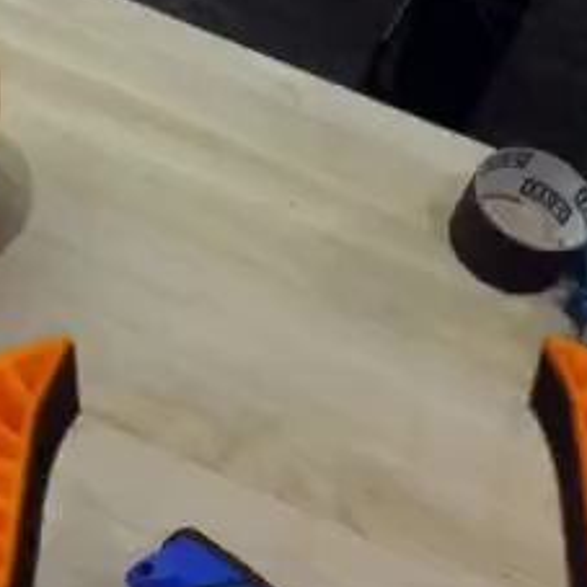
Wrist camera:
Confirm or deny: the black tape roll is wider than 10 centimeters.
No.
